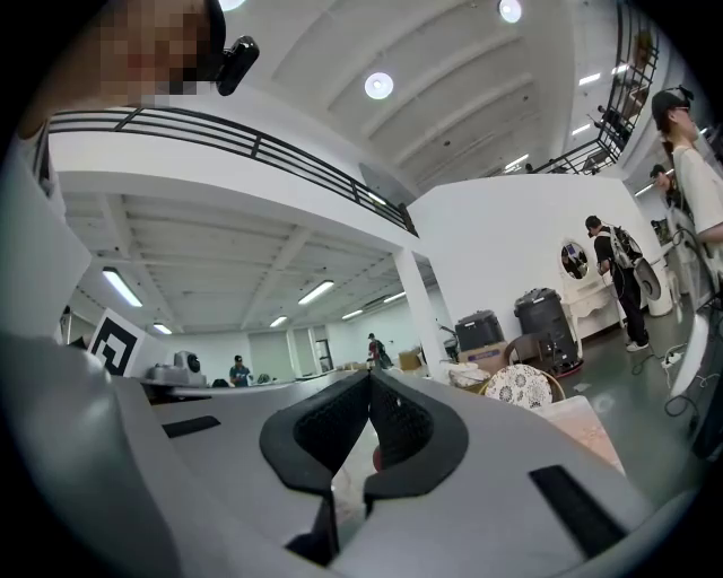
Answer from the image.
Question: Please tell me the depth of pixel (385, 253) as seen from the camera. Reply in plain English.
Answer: Pixel (385, 253) sits about 3.02 m away.

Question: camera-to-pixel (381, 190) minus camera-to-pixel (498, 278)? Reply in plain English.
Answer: 2.09 m behind.

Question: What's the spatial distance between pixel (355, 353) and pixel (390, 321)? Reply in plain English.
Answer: Around 1.65 m.

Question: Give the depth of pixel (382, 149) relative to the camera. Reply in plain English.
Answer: Estimated at 4.24 m.

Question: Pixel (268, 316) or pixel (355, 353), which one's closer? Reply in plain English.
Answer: Pixel (268, 316), it seems.

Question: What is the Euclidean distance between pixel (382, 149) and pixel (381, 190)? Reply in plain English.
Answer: About 1.40 m, straight-line.

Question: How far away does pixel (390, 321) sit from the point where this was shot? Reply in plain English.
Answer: Somewhere near 5.89 m.

